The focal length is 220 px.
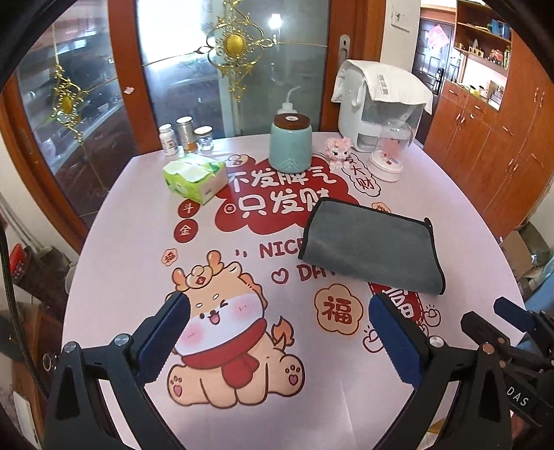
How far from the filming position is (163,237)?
414 millimetres

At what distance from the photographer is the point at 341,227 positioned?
420mm

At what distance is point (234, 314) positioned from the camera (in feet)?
1.035

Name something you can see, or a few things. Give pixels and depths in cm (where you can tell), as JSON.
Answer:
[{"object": "green tissue box", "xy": [194, 177], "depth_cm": 44.0}, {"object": "glass dome", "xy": [389, 154]}, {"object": "white appliance", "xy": [377, 105], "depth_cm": 51.9}, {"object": "pink toy", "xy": [336, 152], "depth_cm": 53.9}, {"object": "teal jar", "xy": [291, 143], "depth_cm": 48.2}, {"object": "pink printed tablecloth", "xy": [138, 213], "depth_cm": 46.1}]

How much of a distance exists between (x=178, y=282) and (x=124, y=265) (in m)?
0.143

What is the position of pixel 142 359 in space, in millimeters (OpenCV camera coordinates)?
(-51, 50, 58)

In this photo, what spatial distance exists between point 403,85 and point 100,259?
3.021 ft

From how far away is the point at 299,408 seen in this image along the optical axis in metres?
0.218

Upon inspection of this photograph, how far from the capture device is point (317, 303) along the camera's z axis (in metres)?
0.329

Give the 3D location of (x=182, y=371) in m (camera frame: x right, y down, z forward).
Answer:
(-0.144, 0.219, 0.247)

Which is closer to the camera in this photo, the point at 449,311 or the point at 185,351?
the point at 185,351

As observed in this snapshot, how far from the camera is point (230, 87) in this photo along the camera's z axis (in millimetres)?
598

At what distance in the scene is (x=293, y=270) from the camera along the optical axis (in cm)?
36.9

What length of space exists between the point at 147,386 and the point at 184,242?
0.286 meters

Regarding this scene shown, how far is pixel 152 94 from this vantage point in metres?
0.540

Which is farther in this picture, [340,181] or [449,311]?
[340,181]

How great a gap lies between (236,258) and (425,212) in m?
0.483

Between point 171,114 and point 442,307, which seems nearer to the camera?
point 442,307
